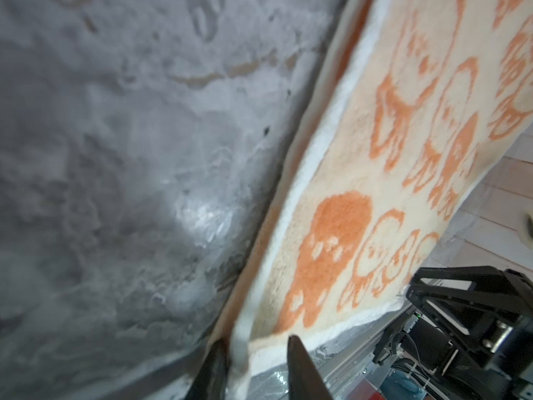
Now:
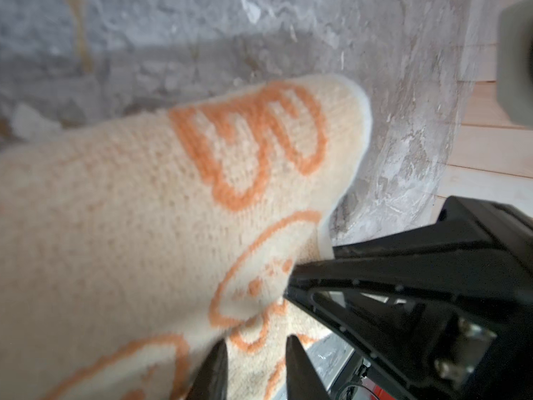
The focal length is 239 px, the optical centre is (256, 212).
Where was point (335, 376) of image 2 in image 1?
[394, 317]
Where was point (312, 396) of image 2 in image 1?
on the gripper
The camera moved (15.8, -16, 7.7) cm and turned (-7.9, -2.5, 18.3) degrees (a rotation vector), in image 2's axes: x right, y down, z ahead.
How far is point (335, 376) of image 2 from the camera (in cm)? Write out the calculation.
Same point in image 1: (394, 317)
Lens distortion: small, but non-square pixels can throw off triangulation
Depth ≈ 28.7 cm
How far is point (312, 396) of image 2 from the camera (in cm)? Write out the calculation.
Same point in image 1: it moves with the camera, so can't triangulate
Depth ≈ 6.4 cm
